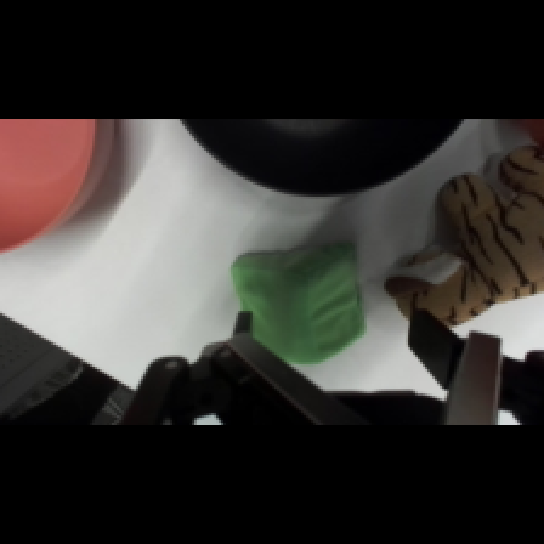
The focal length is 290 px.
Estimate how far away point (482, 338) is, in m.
0.103
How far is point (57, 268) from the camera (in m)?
0.232
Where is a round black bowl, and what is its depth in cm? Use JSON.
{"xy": [321, 151], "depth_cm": 20.3}
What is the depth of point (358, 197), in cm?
22.4
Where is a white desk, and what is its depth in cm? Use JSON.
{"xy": [171, 268], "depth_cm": 23.4}
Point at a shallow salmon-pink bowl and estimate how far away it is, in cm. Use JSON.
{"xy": [49, 176], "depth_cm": 21.3}
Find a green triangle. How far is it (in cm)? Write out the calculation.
Location: (299, 302)
Edge pixels: (292, 249), (306, 362)
Apparent size = sqrt((306 - 292)^2 + (362 - 249)^2) = 114 px
Actual size ≈ 8.1 cm
Depth = focal length * actual size / apparent size = 290 * 8.1 / 114 = 20.6 cm
